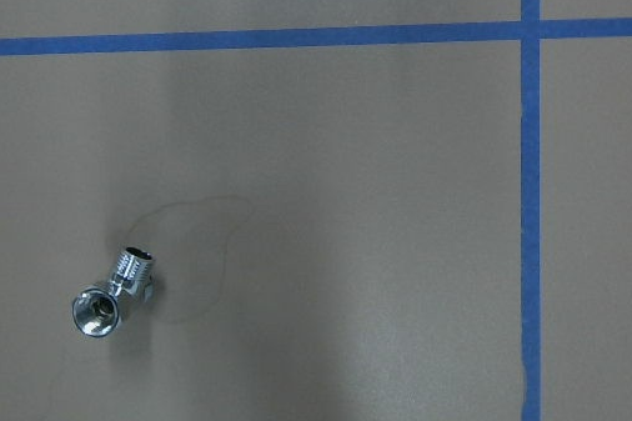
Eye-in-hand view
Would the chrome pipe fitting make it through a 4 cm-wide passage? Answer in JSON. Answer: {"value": true}
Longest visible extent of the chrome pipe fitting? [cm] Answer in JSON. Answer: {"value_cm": 5.0}
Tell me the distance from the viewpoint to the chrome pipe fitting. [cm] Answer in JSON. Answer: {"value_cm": 30.1}
